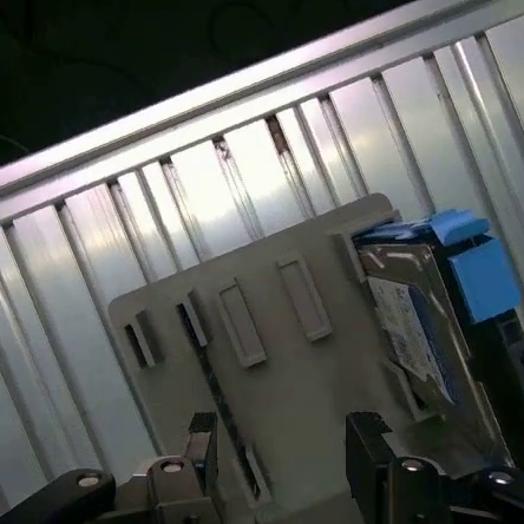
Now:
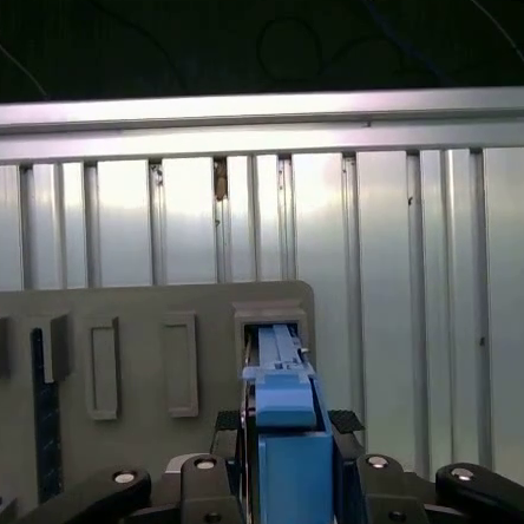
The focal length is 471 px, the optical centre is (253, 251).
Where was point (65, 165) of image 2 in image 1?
[144, 169]
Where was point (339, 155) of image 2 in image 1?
[368, 79]
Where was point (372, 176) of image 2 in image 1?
[401, 88]
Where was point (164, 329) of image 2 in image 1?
[279, 272]
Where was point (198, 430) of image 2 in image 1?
[338, 344]
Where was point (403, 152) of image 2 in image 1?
[419, 58]
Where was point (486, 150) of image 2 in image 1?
[488, 31]
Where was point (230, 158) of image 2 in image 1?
[279, 114]
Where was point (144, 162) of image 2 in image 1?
[209, 142]
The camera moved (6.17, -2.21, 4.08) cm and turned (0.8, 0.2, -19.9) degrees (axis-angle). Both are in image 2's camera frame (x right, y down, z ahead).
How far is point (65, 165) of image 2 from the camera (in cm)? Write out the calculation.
Same point in image 1: (144, 169)
Lens distortion: small
Corrected for the turn = (144, 169) rotated by (-0.8, -0.2, 19.9) degrees = (176, 143)
Shift in x = 176 - 65 = 111 px
Pixels from centre = 176 - 253 = -77 px
Depth = (focal length * move right - pixels from centre * move ahead) / shift = (471 * 6.17 - (-77) * 4.08) / 111 = (2906.07 - (-314.16)) / 111 = 3220.23 / 111 = 29.0 cm
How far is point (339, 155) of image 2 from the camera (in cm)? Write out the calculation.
Same point in image 1: (368, 79)
Lens distortion: small
Corrected for the turn = (368, 79) rotated by (-0.8, -0.2, 19.9) degrees = (416, 135)
Shift in x = 416 - 339 = 77 px
Pixels from centre = 416 - 253 = 163 px
Depth = (focal length * move right - pixels from centre * move ahead) / shift = (471 * 6.17 - 163 * 4.08) / 77 = (2906.07 - 665.04) / 77 = 2241.03 / 77 = 29.1 cm
